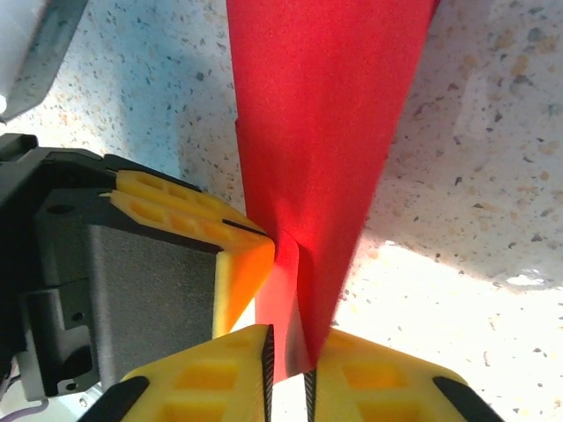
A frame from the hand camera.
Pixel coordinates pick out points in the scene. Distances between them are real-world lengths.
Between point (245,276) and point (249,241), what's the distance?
Somewhere around 0.5 inches.
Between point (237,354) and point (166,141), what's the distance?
Somewhere around 4.4 inches.
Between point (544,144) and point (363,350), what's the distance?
Somewhere around 2.6 inches.
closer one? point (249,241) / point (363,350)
It's point (363,350).
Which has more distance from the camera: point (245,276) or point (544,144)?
Point (245,276) is the more distant one.
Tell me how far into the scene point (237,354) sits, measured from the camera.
2.8 inches from the camera.
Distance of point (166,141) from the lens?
Depth: 6.1 inches.
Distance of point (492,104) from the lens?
Roughly 3.4 inches from the viewpoint.
